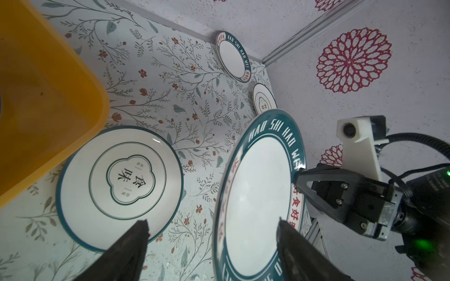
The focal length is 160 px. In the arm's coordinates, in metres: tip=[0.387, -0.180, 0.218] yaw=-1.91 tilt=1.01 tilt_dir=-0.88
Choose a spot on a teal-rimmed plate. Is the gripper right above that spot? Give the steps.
Teal-rimmed plate: at (119, 185)
Spot straight below the gripper: (125, 212)
Gap right in the picture ~ -0.015 m
Gap up in the picture ~ 0.037 m
Picture right, in the arm's axes = (cos(yaw), sin(yaw)) = (cos(-1.91), sin(-1.91)) = (-0.333, -0.943)
Picture up, in the arm's axes = (-sin(yaw), cos(yaw)) = (0.943, -0.333)
Move = gap right * picture right + gap up * picture up = -0.015 * (-0.333, -0.943) + 0.037 * (0.943, -0.333) = (0.040, 0.002) m
Target = tip + move = (0.387, -0.180) + (0.040, 0.002) = (0.427, -0.178) m
Distance to move = sqrt(0.040**2 + 0.002**2) = 0.040 m
Lined up (within 0.02 m)? 0.040 >= 0.02, so no
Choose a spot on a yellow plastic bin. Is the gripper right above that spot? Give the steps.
Yellow plastic bin: at (55, 101)
Spot straight below the gripper: (125, 212)
Gap right in the picture ~ -0.116 m
Gap up in the picture ~ 0.142 m
Picture right, in the arm's axes = (cos(yaw), sin(yaw)) = (cos(-1.91), sin(-1.91)) = (-0.333, -0.943)
Picture up, in the arm's axes = (-sin(yaw), cos(yaw)) = (0.943, -0.333)
Move = gap right * picture right + gap up * picture up = -0.116 * (-0.333, -0.943) + 0.142 * (0.943, -0.333) = (0.173, 0.062) m
Target = tip + move = (0.387, -0.180) + (0.173, 0.062) = (0.560, -0.118) m
Distance to move = sqrt(0.173**2 + 0.062**2) = 0.184 m
Lined up (within 0.02 m)? 0.184 >= 0.02, so no
